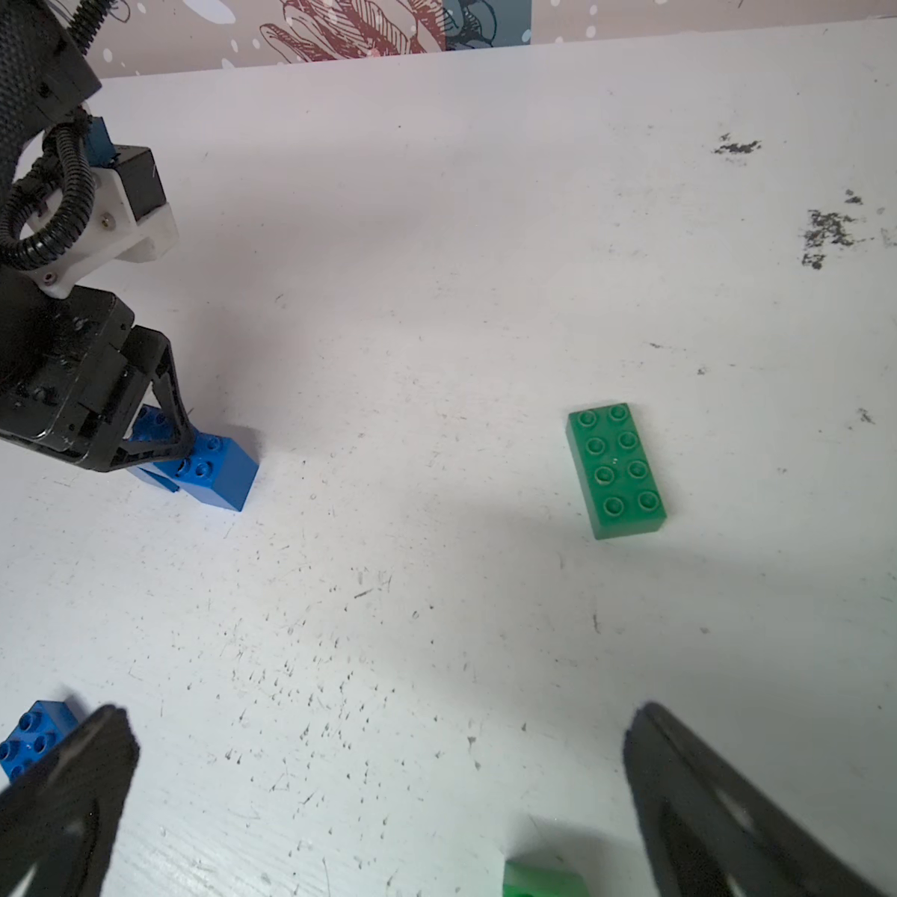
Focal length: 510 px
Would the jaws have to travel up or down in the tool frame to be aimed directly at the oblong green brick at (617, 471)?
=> Down
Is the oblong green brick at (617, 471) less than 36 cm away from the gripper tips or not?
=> Yes
